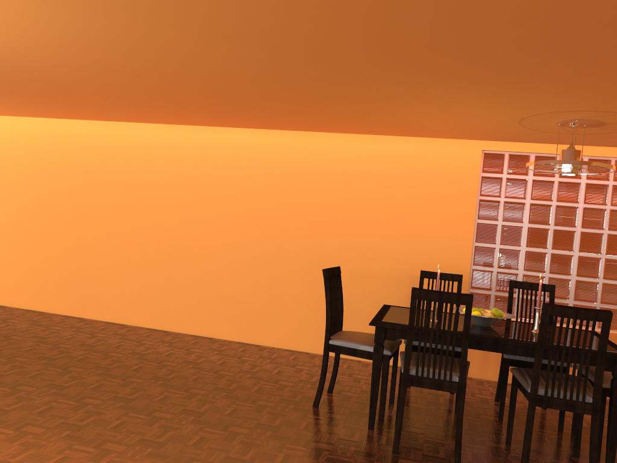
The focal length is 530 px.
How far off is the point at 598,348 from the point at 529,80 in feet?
3.96

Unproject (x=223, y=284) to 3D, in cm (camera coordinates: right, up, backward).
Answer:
(-71, -45, -451)

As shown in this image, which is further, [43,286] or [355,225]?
[43,286]

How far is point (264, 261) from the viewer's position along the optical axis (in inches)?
174

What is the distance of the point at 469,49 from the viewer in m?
1.86

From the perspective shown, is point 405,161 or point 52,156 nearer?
point 405,161

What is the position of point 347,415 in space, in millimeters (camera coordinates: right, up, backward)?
(218, -1031, -2994)

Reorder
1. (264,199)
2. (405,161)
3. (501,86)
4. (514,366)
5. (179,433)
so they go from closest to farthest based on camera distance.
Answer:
1. (501,86)
2. (179,433)
3. (514,366)
4. (405,161)
5. (264,199)

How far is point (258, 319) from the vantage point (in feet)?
14.6

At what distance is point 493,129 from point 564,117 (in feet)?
1.68

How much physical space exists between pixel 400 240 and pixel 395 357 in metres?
1.17

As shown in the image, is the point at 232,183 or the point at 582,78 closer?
the point at 582,78

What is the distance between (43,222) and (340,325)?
10.4 feet

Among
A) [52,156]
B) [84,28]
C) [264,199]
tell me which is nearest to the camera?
[84,28]

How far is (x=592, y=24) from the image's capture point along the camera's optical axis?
1556 mm

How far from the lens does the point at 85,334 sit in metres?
4.26

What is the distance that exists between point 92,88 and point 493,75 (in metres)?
2.22

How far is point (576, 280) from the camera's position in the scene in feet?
12.7

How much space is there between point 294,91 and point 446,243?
1.94m

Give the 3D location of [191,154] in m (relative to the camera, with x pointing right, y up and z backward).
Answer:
(-1.01, 0.66, -4.59)

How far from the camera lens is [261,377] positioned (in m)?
3.56

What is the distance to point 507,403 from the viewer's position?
11.4 feet

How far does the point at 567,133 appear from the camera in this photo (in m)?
3.13
